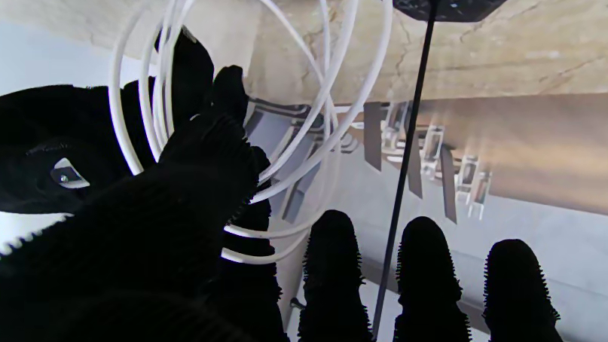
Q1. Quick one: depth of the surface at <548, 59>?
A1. About 0.356 m

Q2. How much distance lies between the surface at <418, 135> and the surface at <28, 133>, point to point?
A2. About 0.546 m

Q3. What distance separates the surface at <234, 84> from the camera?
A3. About 0.250 m

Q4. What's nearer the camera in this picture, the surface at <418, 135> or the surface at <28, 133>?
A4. The surface at <28, 133>

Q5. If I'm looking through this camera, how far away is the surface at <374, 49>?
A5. About 0.451 m

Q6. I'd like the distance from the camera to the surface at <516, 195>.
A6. About 0.509 m

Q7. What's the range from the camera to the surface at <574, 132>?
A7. About 0.458 m

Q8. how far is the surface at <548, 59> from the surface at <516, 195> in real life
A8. About 0.210 m

